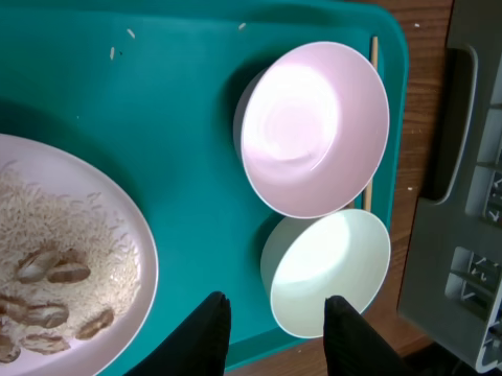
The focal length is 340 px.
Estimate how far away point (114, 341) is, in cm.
24.2
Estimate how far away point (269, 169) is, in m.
0.267
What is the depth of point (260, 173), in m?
0.257
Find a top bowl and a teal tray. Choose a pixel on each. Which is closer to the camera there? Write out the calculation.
Top bowl: pixel (311, 124), depth ≈ 27.5 cm
Teal tray: pixel (134, 111), depth ≈ 21.7 cm
Comparison: 21.7 < 27.5
Closer: teal tray
